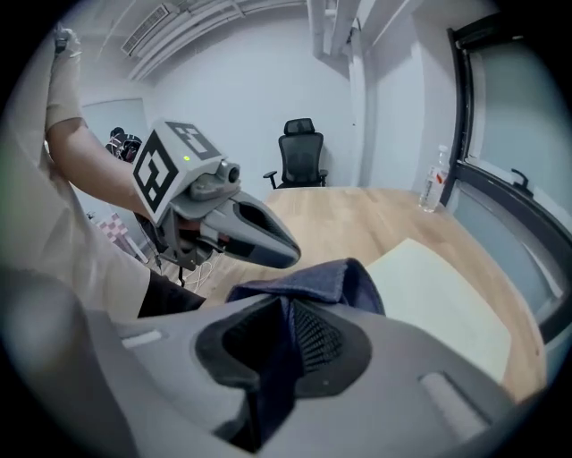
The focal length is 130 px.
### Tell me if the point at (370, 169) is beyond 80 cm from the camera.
yep

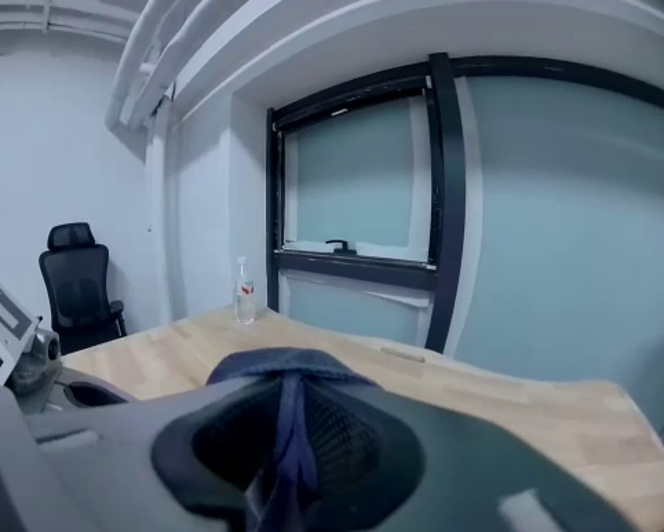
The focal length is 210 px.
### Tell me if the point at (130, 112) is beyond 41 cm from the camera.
yep

